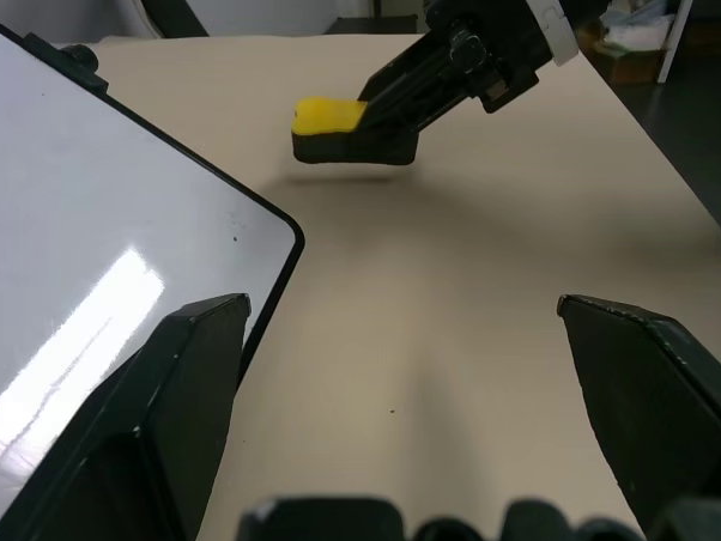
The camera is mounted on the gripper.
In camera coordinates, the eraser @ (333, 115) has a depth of 9.9 inches.
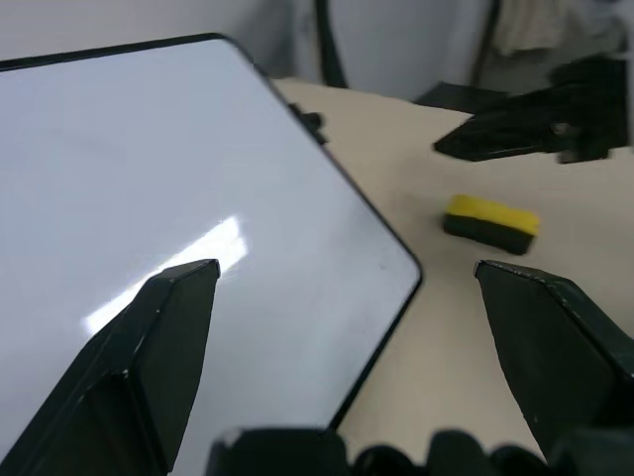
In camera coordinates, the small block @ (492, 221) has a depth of 12.2 inches.
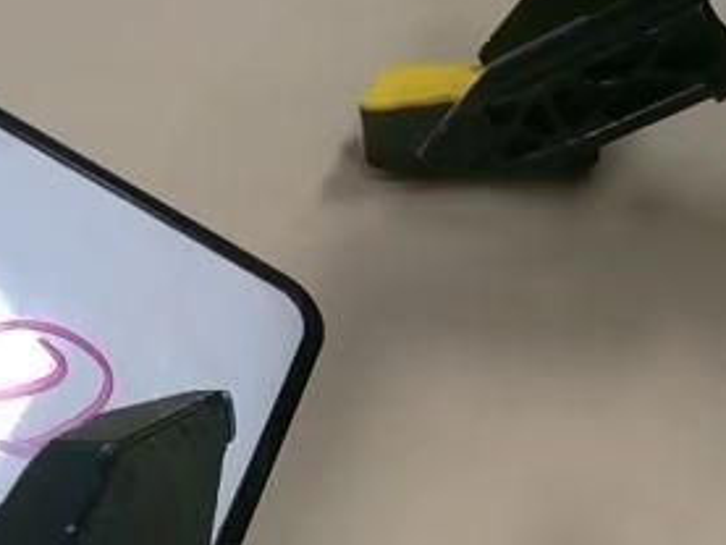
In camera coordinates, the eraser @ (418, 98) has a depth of 11.5 inches.
